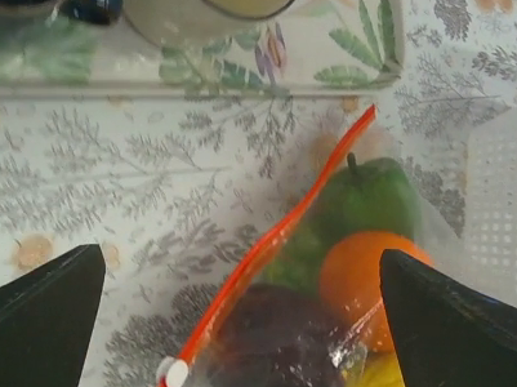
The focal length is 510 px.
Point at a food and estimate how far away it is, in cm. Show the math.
Pixel: (350, 275)
Edge pixels: (349, 325), (390, 233)
Size in the image = √((390 − 349)² + (325 − 233)²) = 101 px
True size ≈ 6.4 cm
Distance = focal length × true size ÷ size in the image = 510 × 6.4 ÷ 101 = 32.3 cm
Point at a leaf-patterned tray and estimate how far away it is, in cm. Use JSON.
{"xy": [338, 43], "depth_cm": 41.5}
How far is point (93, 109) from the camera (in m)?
0.313
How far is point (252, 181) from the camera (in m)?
0.374
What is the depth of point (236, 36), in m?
0.362
